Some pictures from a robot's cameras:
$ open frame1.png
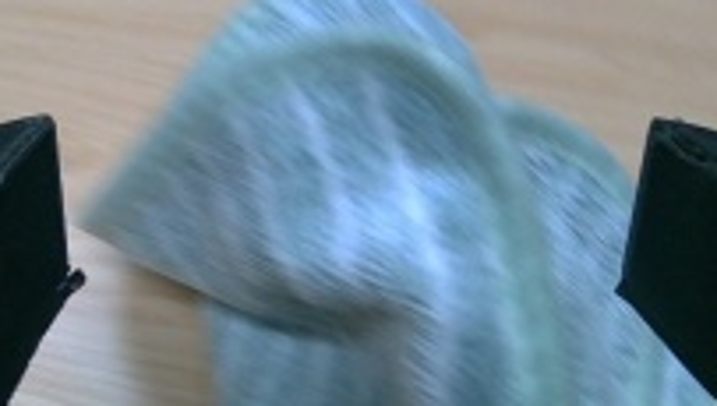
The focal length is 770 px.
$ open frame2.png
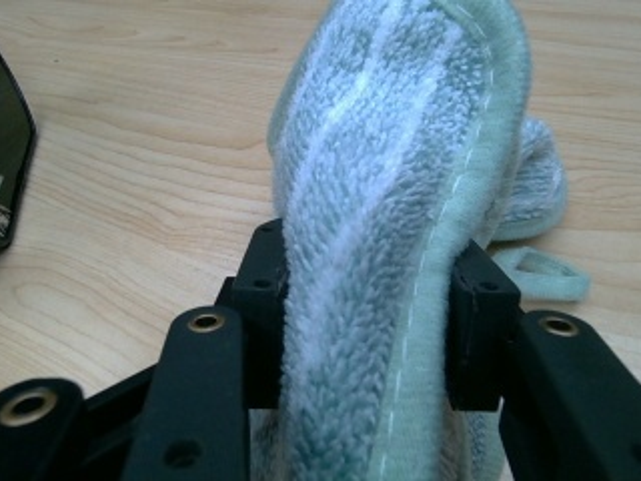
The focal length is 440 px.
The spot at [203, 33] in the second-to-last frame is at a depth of 29.4 centimeters.
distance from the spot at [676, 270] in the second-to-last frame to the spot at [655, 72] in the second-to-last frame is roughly 21.3 centimeters
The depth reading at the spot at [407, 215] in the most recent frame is 8.0 centimeters.
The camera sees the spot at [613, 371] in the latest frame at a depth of 6.1 centimeters.
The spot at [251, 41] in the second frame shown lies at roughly 32.5 centimeters from the camera.
